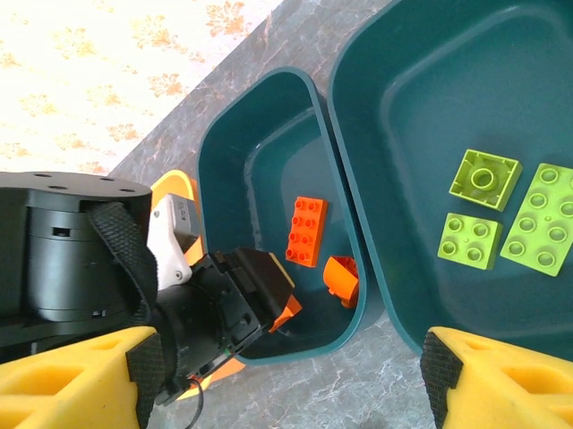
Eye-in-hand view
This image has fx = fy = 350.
The object referred to as the flat eight-stud brick is roughly 0.064 m long.
Of the single round stud and the flat eight-stud brick, the camera is closer to the single round stud.
The distance between the lens and the smaller chunk is 0.279 m.
